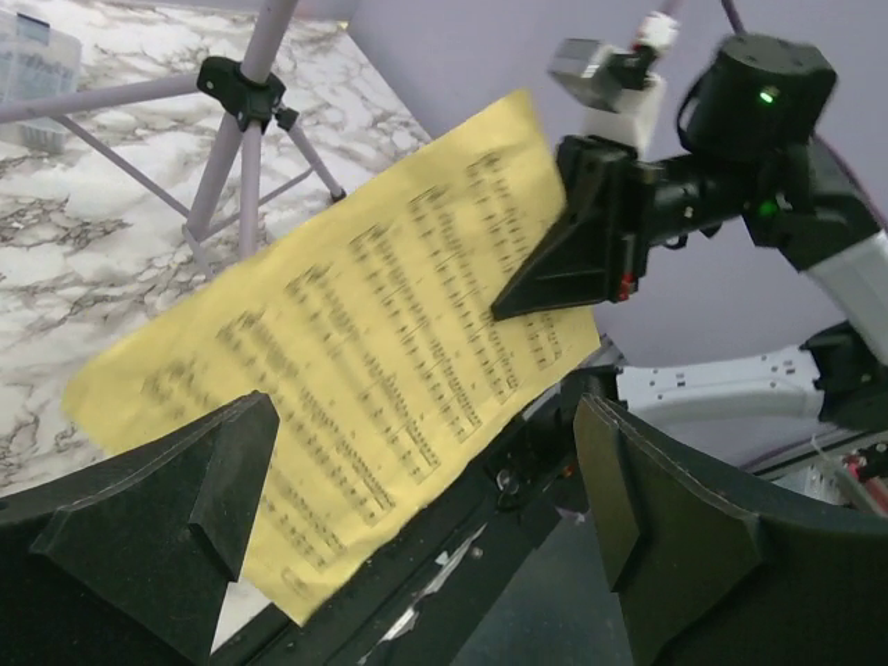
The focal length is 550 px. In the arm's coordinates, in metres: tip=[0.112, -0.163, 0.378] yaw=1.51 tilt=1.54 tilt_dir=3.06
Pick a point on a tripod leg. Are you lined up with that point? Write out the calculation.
Tripod leg: pixel (251, 151)
Where the gripper would land if lowered straight down: (163, 625)
Offset right in the picture ≈ -0.061 m (as if seen from straight overhead; perspective puts the point's pixel right of the landing spot)
Offset up in the picture ≈ 0.277 m
Picture right, in the arm's axes = (cos(yaw), sin(yaw)) = (cos(1.51), sin(1.51)) = (0.061, 0.998)
Picture up, in the arm's axes = (-sin(yaw), cos(yaw)) = (-0.998, 0.061)
Move = offset right × picture right + offset up × picture up = -0.061 × (0.061, 0.998) + 0.277 × (-0.998, 0.061) = (-0.280, -0.044) m
Goal = tip + move = (0.112, -0.163) + (-0.280, -0.044) = (-0.168, -0.207) m
Length of the move = √((-0.280)² + (-0.044)²) = 0.283 m
Lined up (within 0.02 m)? 0.283 ≥ 0.02, so no
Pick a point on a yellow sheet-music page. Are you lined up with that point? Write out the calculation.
Yellow sheet-music page: pixel (355, 319)
Where the gripper would land if lowered straight down: (163, 625)
Offset right in the picture ≈ 0.020 m
Offset up in the picture ≈ 0.121 m
Picture right, in the arm's axes = (cos(yaw), sin(yaw)) = (cos(1.51), sin(1.51)) = (0.061, 0.998)
Picture up, in the arm's axes = (-sin(yaw), cos(yaw)) = (-0.998, 0.061)
Move = offset right × picture right + offset up × picture up = 0.020 × (0.061, 0.998) + 0.121 × (-0.998, 0.061) = (-0.120, 0.027) m
Goal = tip + move = (0.112, -0.163) + (-0.120, 0.027) = (-0.008, -0.136) m
Length of the move = √((-0.120)² + 0.027²) = 0.123 m
Lined up (within 0.02 m)? 0.123 ≥ 0.02, so no
